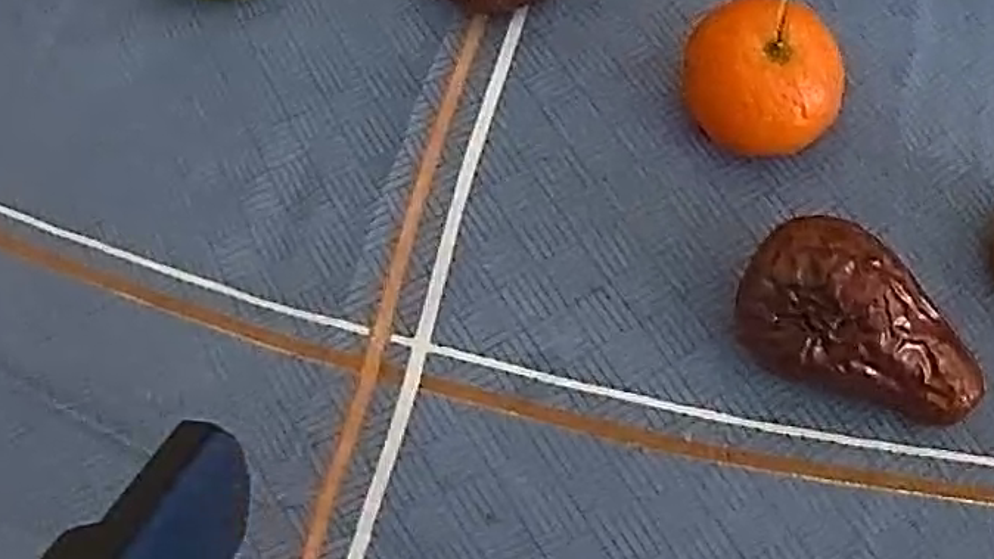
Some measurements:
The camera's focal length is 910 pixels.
Looking at the wrinkled dark brown fruit at 825,307, how wide is it? (in cm) No need to be exact. 3
